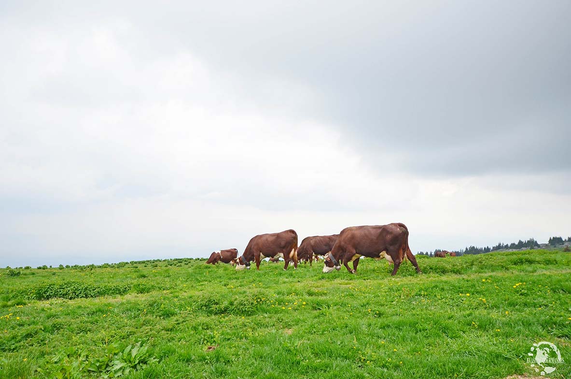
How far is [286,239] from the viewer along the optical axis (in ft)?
81.0

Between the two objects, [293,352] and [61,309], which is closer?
[293,352]

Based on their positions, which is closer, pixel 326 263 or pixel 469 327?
pixel 469 327

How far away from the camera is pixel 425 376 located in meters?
6.45

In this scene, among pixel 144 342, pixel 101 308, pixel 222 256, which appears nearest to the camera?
pixel 144 342

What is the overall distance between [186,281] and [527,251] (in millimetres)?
26674

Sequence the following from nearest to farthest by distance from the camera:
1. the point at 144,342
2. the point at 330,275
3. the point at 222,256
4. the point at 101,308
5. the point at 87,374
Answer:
the point at 87,374 < the point at 144,342 < the point at 101,308 < the point at 330,275 < the point at 222,256

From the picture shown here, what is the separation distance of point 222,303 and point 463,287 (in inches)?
362

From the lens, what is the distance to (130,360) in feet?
24.6

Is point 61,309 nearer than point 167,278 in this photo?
Yes

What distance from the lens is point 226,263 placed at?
37.0 meters

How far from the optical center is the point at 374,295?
1242 centimetres

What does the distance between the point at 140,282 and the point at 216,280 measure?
4352 millimetres

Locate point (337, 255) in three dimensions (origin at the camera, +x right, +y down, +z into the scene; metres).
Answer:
(3.32, 4.20, 20.81)

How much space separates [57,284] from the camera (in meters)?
17.5

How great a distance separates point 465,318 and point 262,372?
19.9ft

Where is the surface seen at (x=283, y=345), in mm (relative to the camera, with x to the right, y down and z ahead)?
(-59, 3774, 7855)

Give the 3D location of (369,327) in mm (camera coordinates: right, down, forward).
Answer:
(2328, 3811, 8930)

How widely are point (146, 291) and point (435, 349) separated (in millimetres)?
14472

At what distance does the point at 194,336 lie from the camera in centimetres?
891

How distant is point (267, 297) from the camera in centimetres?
1212

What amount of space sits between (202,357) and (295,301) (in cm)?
493

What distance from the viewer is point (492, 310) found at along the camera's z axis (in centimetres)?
1004
